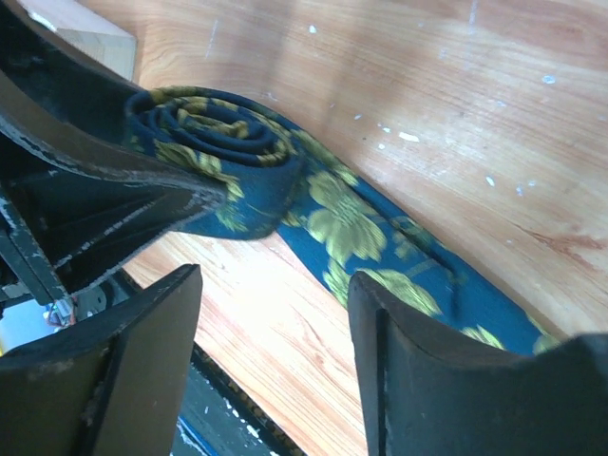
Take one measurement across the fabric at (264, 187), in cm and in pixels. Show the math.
True size ≈ 17.4 cm
Edges: (127, 125), (507, 298)
Size in pixels = √((507 - 127)² + (298 - 125)²) = 418 px
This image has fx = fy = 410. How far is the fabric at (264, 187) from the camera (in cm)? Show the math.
Depth = focal length · true size / size in pixels = 410 · 17.4 / 418 = 17.1 cm
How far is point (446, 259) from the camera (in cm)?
17.5
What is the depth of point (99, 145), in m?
0.132
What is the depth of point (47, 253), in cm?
13.7
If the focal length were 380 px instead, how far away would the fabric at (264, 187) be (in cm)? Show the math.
Depth = focal length · true size / size in pixels = 380 · 17.4 / 418 = 15.8 cm
